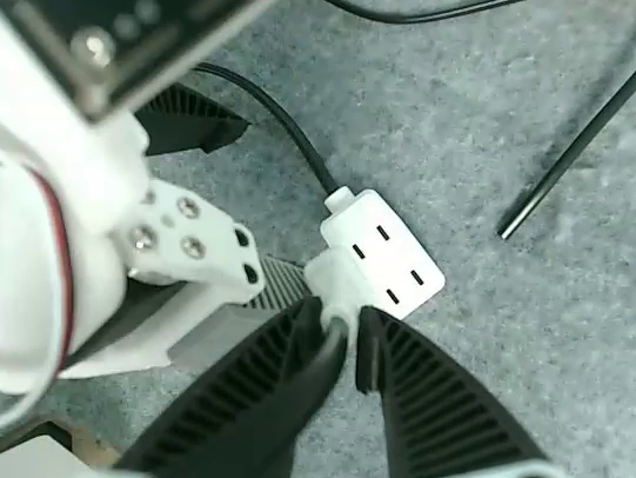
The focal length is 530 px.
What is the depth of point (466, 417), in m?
0.09
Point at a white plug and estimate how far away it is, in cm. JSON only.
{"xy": [394, 263], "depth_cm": 20.4}
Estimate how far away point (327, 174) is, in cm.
21.9
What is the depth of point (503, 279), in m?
0.21
